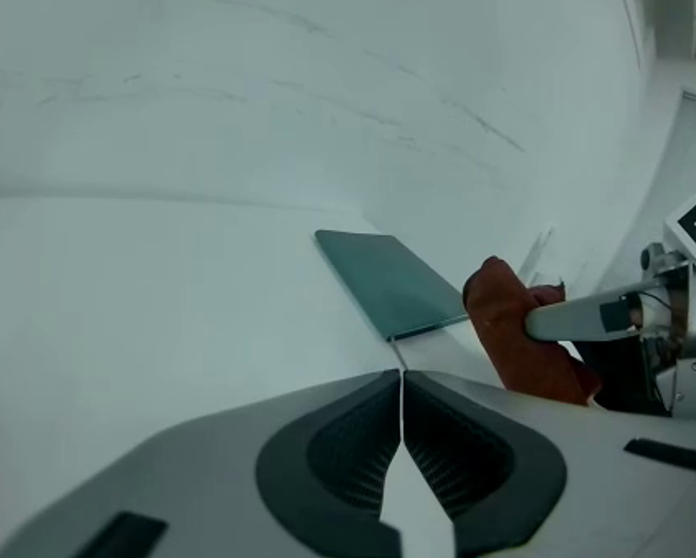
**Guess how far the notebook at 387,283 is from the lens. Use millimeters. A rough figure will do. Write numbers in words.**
Three hundred twelve millimetres.

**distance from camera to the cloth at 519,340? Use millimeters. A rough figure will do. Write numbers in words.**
One hundred sixty-five millimetres.

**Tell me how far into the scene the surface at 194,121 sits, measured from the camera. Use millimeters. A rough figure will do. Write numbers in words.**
Three hundred twenty-eight millimetres.

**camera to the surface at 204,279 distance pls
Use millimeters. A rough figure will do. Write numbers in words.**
Two hundred fifty-eight millimetres.

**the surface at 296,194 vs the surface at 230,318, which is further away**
The surface at 296,194.

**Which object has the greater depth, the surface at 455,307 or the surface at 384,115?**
The surface at 384,115.

